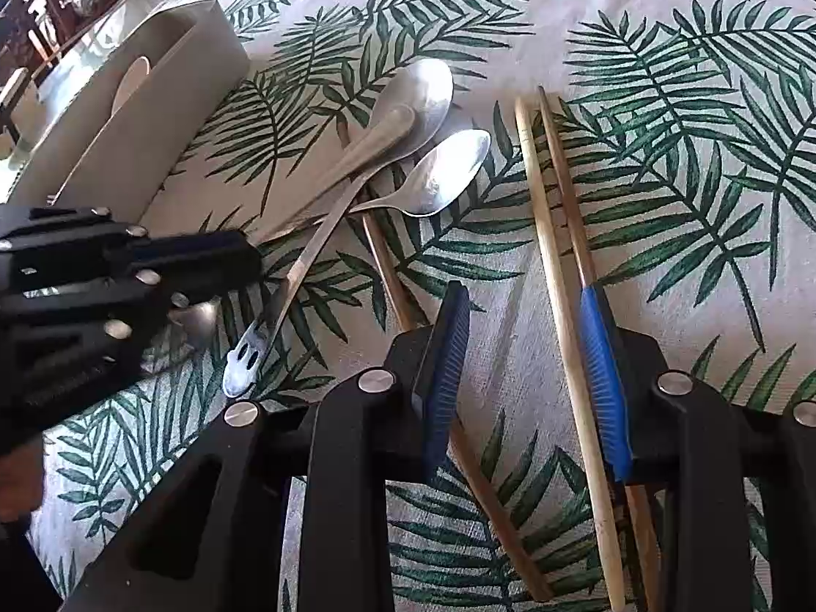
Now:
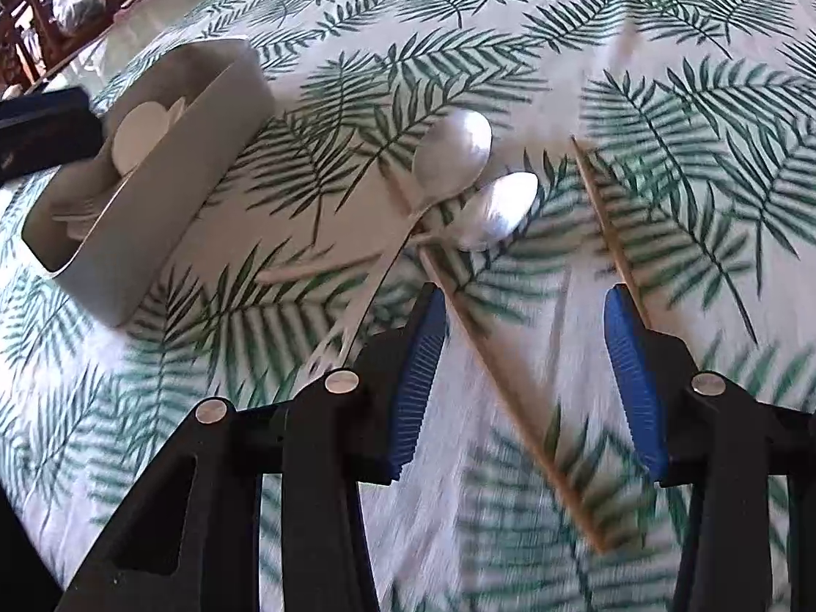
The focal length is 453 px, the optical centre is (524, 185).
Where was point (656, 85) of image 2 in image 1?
[659, 27]
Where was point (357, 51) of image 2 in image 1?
[336, 5]
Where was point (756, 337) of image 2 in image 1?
[763, 339]
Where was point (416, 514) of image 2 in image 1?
hidden
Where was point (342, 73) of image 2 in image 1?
[317, 27]
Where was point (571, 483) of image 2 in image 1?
[508, 513]
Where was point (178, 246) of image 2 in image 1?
[143, 218]
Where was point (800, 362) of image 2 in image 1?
out of view
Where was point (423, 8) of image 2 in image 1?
out of view
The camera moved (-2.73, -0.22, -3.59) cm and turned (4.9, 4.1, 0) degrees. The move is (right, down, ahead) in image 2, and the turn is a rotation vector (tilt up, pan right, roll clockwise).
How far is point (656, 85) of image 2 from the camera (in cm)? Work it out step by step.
Same point in image 1: (659, 27)
Lens distortion: too large to triangulate
Estimated depth ~ 27.1 cm
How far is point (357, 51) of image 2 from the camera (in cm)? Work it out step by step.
Same point in image 1: (336, 5)
Lens distortion: too large to triangulate
Estimated depth ~ 32.8 cm
